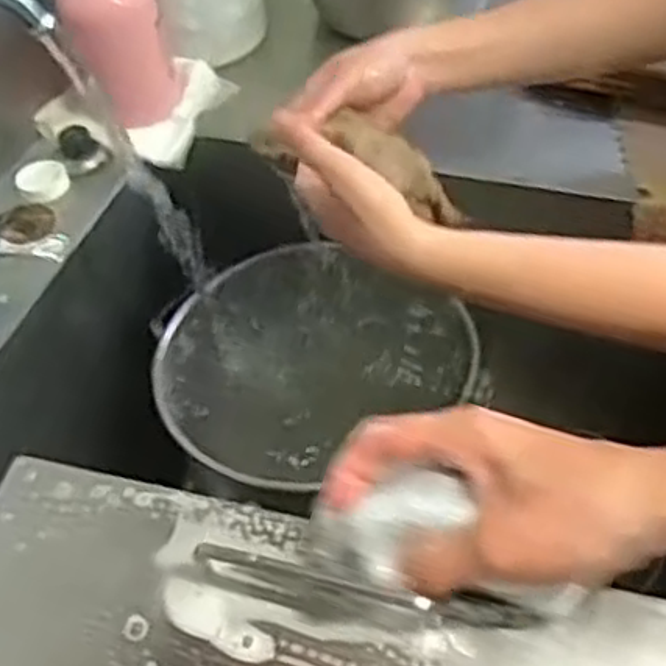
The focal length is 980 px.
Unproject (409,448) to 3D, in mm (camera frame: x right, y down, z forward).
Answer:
(34, 51, 436)

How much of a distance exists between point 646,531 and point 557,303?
17.7 centimetres

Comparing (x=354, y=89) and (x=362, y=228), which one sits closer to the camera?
(x=362, y=228)

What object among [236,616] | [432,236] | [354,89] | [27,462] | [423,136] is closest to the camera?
[236,616]

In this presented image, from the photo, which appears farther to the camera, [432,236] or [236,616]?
[432,236]

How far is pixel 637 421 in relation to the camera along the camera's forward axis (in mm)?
963

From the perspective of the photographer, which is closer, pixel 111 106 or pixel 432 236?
pixel 432 236

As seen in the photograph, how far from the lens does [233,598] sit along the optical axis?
1.443 ft

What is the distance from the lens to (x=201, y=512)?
46.5cm

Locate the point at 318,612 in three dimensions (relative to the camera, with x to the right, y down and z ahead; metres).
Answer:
(-0.006, 0.123, 0.435)

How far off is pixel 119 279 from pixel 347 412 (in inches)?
10.23

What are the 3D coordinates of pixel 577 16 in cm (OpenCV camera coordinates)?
(17.4, -22.5, 68.4)

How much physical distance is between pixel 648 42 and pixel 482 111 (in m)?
0.17

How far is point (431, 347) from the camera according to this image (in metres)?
0.80

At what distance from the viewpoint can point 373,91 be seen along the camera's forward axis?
0.69 metres

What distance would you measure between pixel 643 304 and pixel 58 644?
33.5 cm

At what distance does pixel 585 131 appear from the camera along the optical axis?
82.1 centimetres

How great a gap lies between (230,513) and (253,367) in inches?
12.61

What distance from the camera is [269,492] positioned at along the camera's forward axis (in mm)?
713

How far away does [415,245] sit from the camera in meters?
0.56

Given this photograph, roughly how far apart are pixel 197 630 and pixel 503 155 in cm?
50.9

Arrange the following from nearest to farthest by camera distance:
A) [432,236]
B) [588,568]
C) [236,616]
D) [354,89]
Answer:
[588,568], [236,616], [432,236], [354,89]

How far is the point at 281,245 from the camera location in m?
0.87
